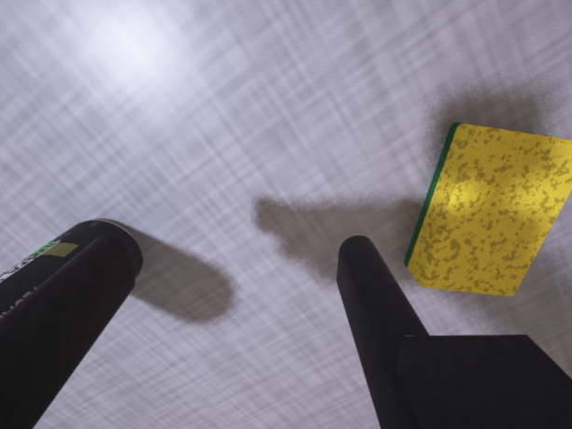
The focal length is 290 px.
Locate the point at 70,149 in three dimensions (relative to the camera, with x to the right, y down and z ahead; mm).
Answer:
(-132, -40, 179)

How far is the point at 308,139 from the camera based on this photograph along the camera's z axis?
17.9 cm

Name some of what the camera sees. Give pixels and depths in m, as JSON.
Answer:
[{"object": "sponge", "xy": [490, 207], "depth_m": 0.168}]

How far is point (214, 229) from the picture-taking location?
20.2 centimetres

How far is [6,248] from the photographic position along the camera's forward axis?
205 millimetres

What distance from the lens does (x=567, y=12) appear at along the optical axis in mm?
156

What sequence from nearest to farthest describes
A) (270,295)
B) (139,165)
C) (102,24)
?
(102,24), (139,165), (270,295)

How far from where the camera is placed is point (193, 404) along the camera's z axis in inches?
10.71

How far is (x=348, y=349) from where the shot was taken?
24.8cm

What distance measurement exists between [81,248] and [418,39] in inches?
8.56

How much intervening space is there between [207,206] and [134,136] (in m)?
0.06

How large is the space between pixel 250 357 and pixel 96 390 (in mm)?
145

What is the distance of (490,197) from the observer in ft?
0.54

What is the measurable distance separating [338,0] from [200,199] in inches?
5.40

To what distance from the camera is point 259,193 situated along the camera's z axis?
0.19 m

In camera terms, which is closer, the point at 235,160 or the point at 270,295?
the point at 235,160

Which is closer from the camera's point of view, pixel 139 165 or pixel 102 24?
pixel 102 24

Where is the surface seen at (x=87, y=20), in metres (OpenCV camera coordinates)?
(-0.104, -0.102, 0.153)
